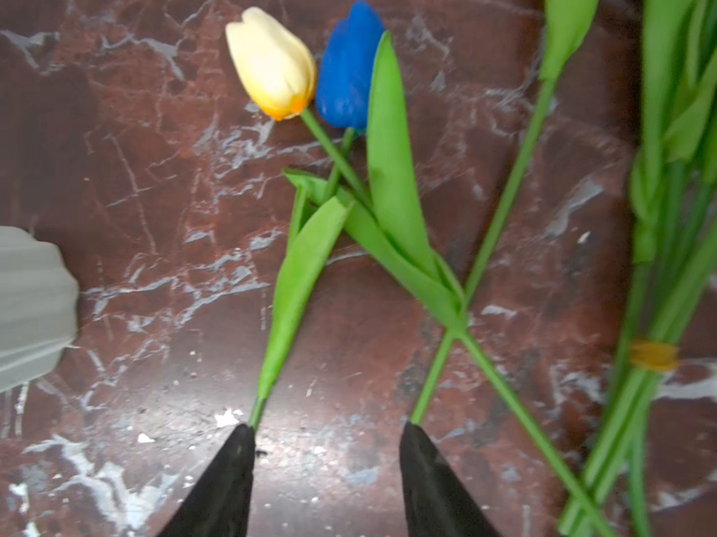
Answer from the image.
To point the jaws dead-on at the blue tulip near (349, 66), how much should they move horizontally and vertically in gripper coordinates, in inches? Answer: 0.5 right, 3.6 up
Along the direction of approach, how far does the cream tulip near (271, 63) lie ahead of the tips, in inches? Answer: 3.8
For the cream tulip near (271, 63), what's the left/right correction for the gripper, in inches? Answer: 0.8 left
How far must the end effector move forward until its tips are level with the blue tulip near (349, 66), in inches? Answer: 3.6
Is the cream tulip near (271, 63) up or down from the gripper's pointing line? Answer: up
